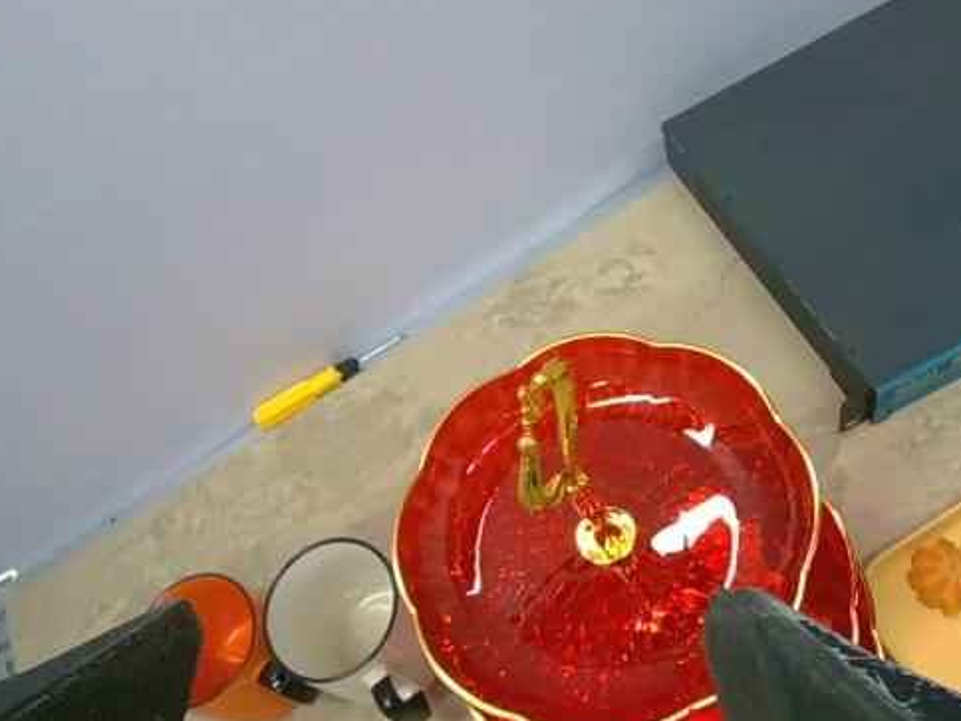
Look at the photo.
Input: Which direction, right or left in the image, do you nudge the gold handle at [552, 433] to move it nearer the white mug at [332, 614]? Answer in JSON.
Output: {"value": "left"}
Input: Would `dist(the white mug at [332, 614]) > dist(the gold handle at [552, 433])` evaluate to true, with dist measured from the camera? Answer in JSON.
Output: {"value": "yes"}
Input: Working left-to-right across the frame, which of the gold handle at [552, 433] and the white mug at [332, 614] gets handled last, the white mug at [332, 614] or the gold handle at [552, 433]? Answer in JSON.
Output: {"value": "the gold handle"}
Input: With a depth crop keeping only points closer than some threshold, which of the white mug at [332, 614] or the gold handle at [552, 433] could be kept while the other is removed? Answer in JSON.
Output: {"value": "the gold handle"}
